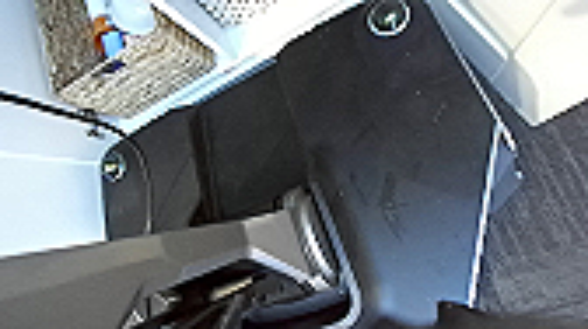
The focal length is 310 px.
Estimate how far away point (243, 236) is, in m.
0.255
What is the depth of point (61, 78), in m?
0.691
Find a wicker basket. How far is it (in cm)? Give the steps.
Pixel: (113, 85)
Edges: (47, 57), (211, 57)
Apparent size = 211 - 47 = 164 px
Real size ≈ 37.9 cm
Depth = focal length * real size / apparent size = 310 * 37.9 / 164 = 71.6 cm
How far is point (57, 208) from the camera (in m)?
0.606
